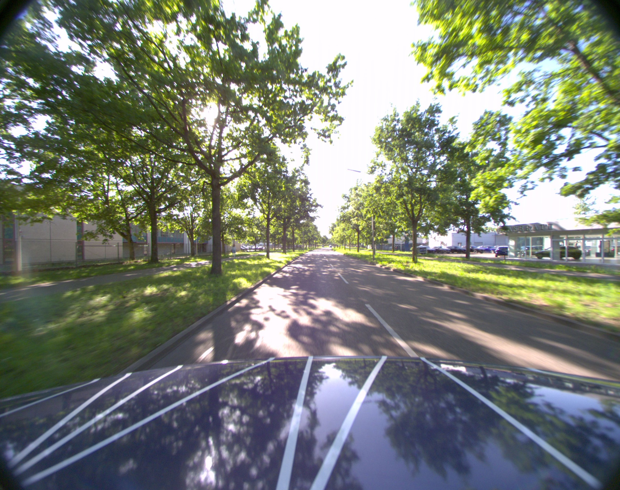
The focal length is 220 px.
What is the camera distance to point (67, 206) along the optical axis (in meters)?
16.4

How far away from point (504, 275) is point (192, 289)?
1349cm

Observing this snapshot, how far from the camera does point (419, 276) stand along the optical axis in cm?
1056

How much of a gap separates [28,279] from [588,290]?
2195 centimetres

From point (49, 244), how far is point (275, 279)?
28.8m

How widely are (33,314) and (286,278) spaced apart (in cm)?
813

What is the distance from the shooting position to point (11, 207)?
11375 millimetres

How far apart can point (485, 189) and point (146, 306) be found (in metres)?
11.3

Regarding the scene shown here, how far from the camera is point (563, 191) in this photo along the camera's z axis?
7.96 m

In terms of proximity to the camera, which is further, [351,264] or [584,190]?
[351,264]

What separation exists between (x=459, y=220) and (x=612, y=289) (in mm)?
16526

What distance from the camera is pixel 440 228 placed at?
17619 mm

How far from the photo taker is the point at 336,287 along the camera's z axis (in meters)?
8.54

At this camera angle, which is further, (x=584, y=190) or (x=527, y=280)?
(x=527, y=280)

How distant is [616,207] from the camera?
422 inches

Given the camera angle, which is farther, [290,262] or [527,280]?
[290,262]

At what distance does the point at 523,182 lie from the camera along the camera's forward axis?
22.4ft

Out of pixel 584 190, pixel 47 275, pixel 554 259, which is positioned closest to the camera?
pixel 584 190

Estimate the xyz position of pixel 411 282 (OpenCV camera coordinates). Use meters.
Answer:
(4.54, 1.61, 9.90)

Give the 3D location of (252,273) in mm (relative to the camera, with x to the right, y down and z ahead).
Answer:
(-3080, 1375, 11390)

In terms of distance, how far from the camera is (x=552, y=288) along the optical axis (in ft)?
23.6

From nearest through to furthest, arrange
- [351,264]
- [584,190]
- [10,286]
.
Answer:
1. [584,190]
2. [10,286]
3. [351,264]

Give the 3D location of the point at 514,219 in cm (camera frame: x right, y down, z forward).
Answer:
(1790, -248, 1915)
